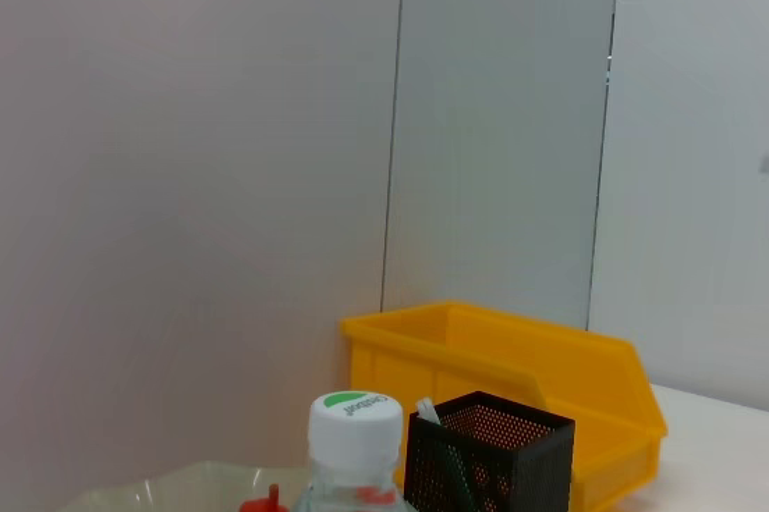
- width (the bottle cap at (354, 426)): 1.2 in
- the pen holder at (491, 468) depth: 17.8 in
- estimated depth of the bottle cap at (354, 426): 11.0 in
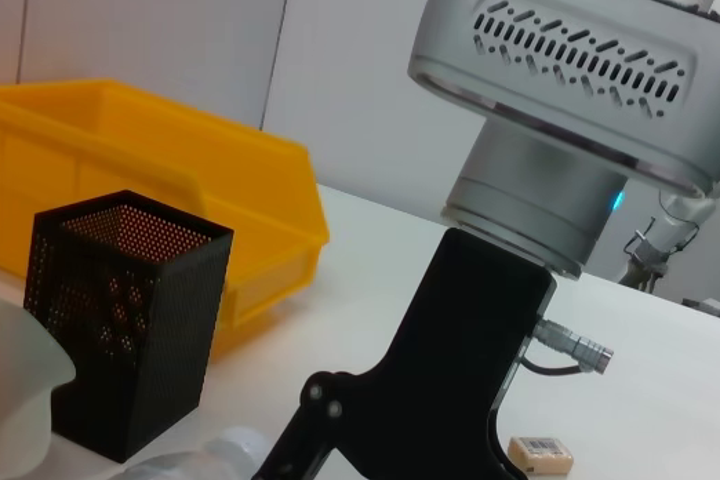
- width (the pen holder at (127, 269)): 3.7 in
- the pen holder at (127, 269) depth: 15.3 in
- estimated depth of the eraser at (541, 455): 19.5 in
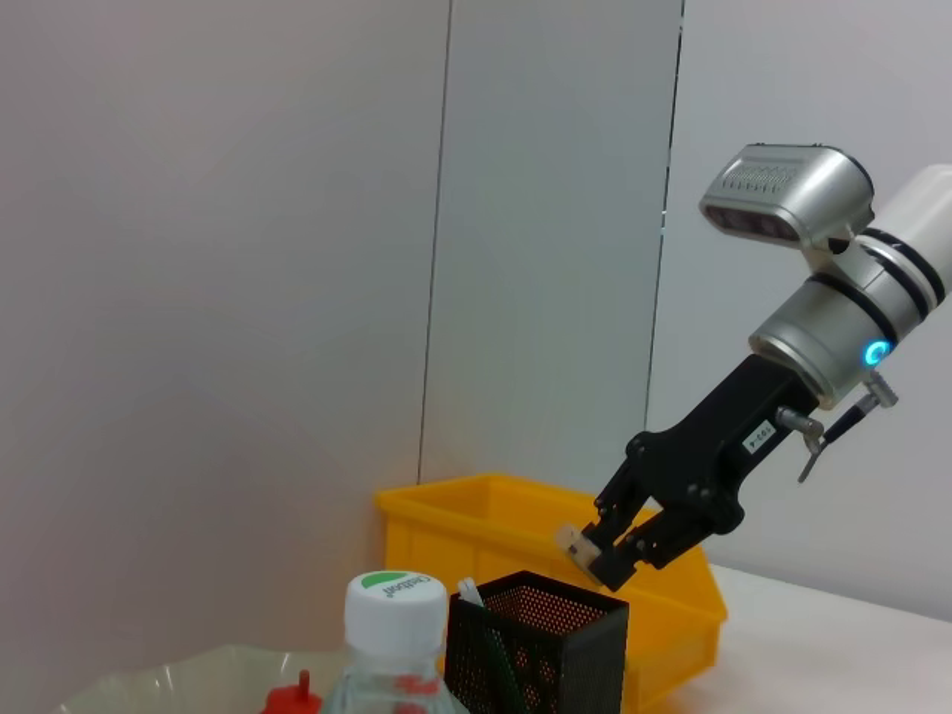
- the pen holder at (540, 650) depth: 17.5 in
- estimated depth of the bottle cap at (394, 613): 10.8 in
